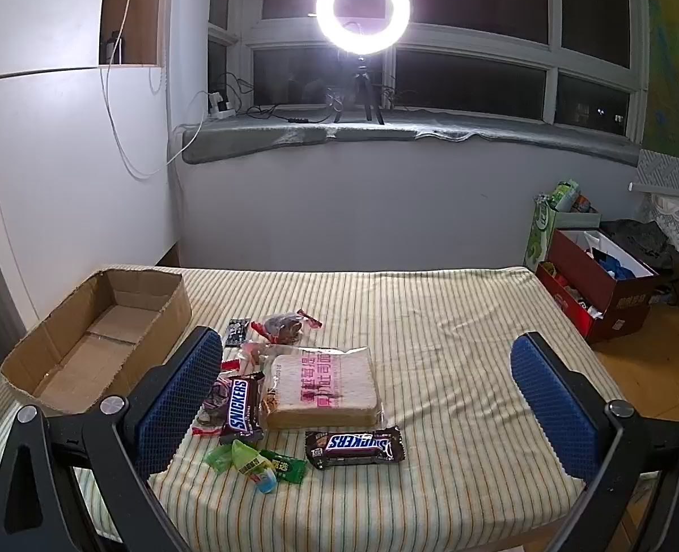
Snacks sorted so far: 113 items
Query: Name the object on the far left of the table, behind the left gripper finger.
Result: It is an open, empty cardboard box.
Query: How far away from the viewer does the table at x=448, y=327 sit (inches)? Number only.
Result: 17.7
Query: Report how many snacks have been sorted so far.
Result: So far, 113 items have been sorted.
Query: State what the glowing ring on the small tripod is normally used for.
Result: Lighting up photos or videos.
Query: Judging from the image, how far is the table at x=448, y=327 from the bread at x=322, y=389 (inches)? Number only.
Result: 8.1
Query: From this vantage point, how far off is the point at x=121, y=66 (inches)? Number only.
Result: 20.7
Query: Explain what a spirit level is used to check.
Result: A spirit level is used to check whether a surface is perfectly horizontal or vertical.
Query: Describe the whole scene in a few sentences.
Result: A table with a striped cloth holds an open cardboard box and a cluster of packaged snacks, with two blue-padded gripper fingers reaching in from the sides. Behind it, a lit ring light stands on a windowsill in front of dark windows. White cabinetry is on the left, and boxes of assorted items sit on the right.
